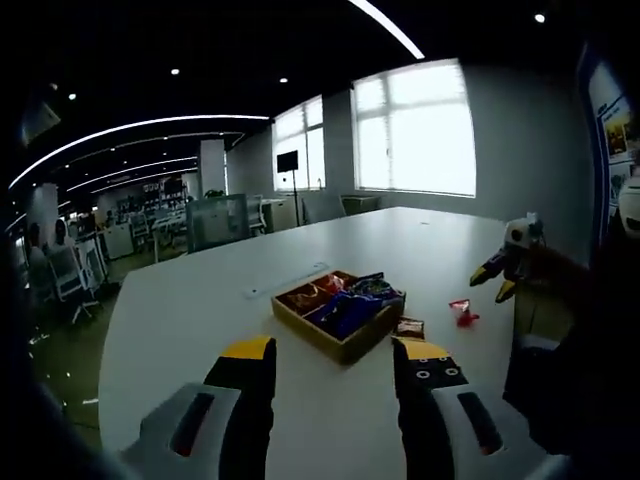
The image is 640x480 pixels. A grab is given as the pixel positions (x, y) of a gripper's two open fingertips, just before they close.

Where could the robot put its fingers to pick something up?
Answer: [[446, 306], [479, 322]]

